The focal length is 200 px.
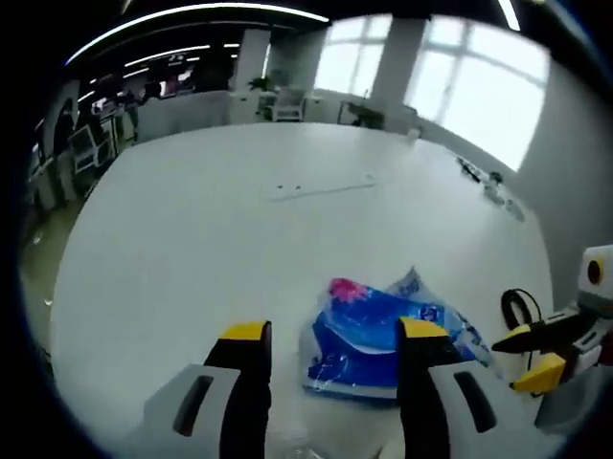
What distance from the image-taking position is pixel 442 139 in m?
2.004

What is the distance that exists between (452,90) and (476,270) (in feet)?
8.432

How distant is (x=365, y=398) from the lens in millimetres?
126

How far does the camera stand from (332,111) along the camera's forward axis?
291.7 cm

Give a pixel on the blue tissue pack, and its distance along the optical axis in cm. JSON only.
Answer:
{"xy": [384, 330], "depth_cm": 16.0}

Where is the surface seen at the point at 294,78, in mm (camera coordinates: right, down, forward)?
(-757, -3678, 3675)

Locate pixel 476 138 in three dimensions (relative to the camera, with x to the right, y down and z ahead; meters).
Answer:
(1.704, -1.111, 1.646)

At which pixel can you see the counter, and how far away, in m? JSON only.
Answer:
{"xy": [192, 249], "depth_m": 0.210}

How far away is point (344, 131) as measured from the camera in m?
0.854

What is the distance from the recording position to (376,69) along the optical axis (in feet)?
7.433

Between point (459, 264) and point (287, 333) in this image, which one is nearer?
point (287, 333)

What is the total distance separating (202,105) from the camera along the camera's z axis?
60.2 centimetres

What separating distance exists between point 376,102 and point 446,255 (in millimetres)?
3078

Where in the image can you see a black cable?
(517, 308)

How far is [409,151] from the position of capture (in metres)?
0.848

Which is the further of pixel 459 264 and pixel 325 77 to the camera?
pixel 325 77

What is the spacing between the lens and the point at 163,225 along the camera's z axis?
0.224 meters

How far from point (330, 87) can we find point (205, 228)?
402.0cm

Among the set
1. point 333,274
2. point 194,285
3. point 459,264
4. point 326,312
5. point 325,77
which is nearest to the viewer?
point 326,312

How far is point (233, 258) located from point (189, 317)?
0.288ft
